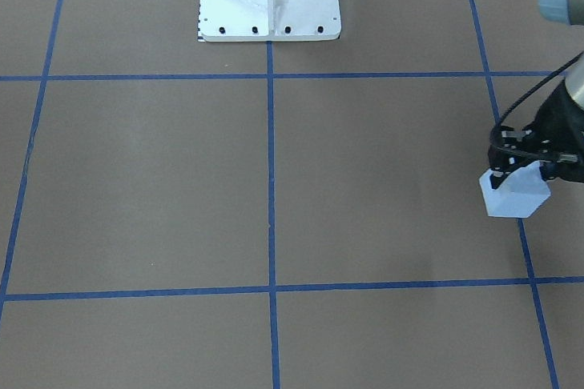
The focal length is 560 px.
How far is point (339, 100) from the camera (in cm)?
97.9
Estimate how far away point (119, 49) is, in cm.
101.0
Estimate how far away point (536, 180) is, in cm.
72.9
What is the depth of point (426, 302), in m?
0.84
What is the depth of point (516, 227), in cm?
89.5
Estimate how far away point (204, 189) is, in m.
0.90
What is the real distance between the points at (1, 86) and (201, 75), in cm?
34.4
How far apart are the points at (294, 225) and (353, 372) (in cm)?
24.4
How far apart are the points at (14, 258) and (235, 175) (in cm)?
35.5
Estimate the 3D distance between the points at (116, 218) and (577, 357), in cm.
72.7
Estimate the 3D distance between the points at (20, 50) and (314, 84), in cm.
53.1
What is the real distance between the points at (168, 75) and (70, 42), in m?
0.20
